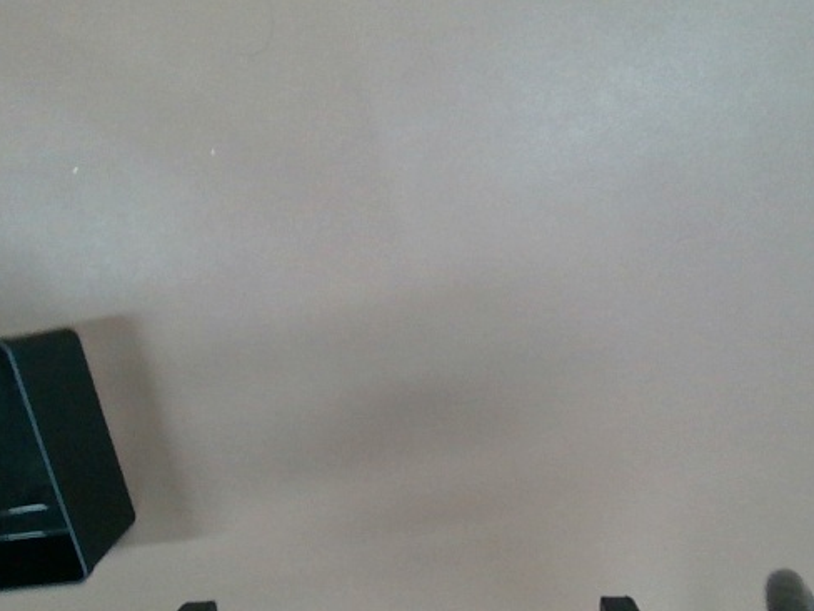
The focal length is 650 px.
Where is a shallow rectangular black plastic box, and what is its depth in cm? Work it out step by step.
Position in the image: (17, 458)
Edges: (0, 340), (28, 584)
Size in the image = sqrt((28 - 0)^2 + (584 - 340)^2) = 246 px
Physical size: about 24.3 cm
Depth = focal length * physical size / size in the image = 650 * 24.3 / 246 = 64.2 cm
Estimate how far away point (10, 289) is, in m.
0.642
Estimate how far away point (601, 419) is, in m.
0.618
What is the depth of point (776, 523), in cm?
62.8
